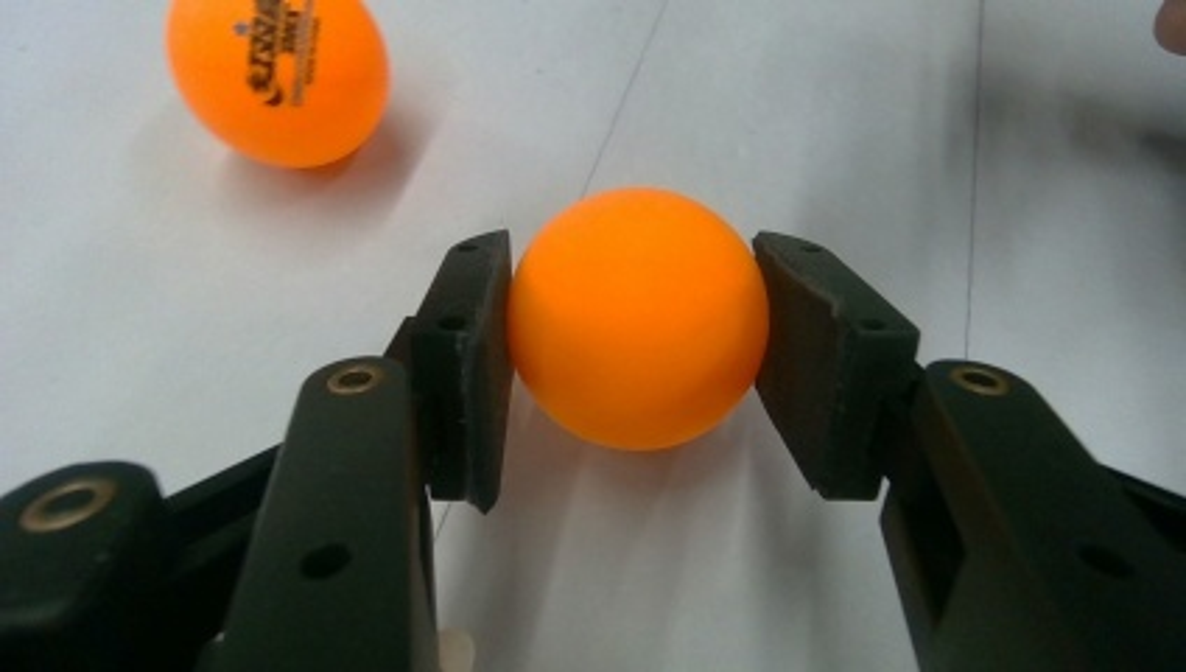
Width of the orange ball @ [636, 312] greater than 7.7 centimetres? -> No.
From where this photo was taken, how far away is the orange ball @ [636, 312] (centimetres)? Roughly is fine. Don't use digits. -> Seven centimetres.
